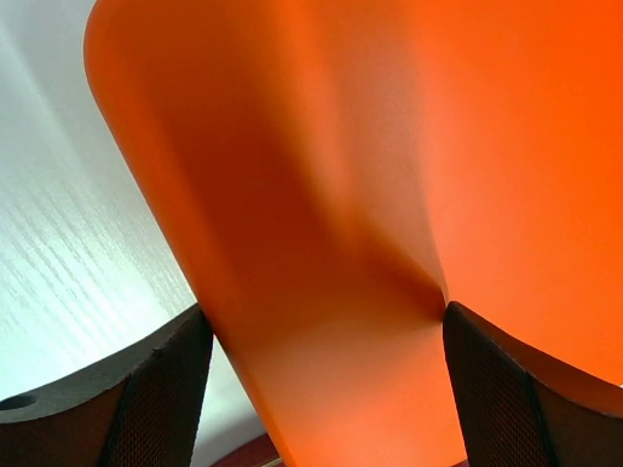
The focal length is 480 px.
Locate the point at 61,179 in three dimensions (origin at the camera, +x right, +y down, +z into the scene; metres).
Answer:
(-0.085, -0.018, 0.167)

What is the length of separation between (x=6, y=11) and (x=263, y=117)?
0.09 metres

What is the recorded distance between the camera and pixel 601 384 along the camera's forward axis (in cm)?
8.2

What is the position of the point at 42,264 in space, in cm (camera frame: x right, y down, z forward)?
(-9.7, 1.1, 17.6)

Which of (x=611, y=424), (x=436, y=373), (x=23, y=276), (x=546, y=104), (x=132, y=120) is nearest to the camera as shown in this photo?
(x=611, y=424)

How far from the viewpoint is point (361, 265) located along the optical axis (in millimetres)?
132

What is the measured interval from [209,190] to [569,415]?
88 mm

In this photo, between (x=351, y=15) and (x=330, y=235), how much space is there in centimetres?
5.3

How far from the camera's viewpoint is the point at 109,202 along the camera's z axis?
17.4 cm

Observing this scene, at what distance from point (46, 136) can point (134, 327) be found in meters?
0.08

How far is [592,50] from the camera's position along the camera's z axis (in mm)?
127

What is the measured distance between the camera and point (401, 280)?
0.447 ft

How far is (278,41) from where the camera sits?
10.7 centimetres

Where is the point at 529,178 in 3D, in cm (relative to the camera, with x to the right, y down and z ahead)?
(6.4, -1.6, 13.5)

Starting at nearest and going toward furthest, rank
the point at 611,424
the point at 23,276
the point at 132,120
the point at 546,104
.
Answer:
the point at 611,424
the point at 132,120
the point at 546,104
the point at 23,276

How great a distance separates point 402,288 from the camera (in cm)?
13.7

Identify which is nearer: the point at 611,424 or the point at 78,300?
the point at 611,424

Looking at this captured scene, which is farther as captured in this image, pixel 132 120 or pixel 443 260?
pixel 443 260

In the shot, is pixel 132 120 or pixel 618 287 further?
pixel 618 287

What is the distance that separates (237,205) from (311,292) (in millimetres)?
32

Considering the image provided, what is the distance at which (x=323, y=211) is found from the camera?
124mm

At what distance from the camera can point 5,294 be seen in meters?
0.18

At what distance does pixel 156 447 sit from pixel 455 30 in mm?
117
